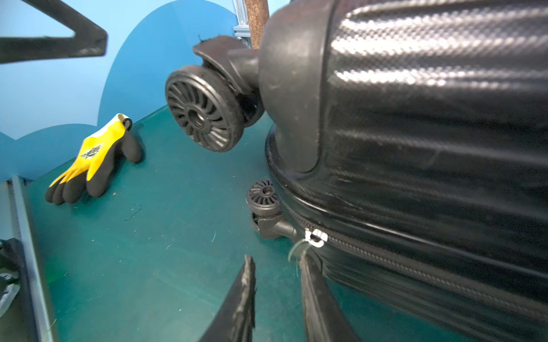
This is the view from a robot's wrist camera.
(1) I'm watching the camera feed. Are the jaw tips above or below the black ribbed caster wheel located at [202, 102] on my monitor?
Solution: In the camera image, the jaw tips are below the black ribbed caster wheel located at [202, 102].
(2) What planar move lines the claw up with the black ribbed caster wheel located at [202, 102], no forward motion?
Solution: 47mm left and 67mm up should do it.
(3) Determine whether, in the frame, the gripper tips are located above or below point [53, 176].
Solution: The gripper tips appear below point [53, 176] in the frame.
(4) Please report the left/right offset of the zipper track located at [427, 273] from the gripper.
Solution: Should be 85mm right.
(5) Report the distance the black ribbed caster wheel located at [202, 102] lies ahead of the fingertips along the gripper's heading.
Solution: Something like 66mm.
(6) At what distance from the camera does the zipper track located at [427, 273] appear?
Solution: 107mm from the camera.
